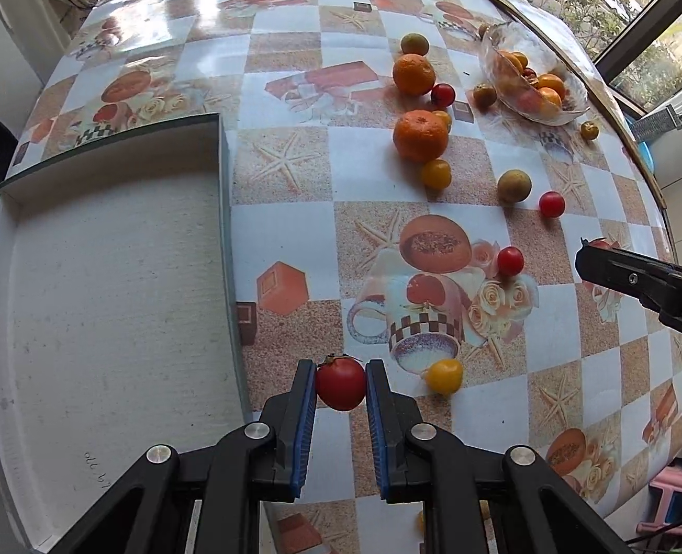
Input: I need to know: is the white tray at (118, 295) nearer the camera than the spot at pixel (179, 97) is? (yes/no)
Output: Yes
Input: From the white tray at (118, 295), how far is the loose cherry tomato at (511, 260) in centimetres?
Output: 25.7
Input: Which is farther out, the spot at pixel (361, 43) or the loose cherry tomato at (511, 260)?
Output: spot at pixel (361, 43)
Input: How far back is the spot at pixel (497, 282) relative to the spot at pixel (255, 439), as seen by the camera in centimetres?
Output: 13.5
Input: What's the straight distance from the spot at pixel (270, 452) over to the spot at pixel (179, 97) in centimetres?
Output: 26.1
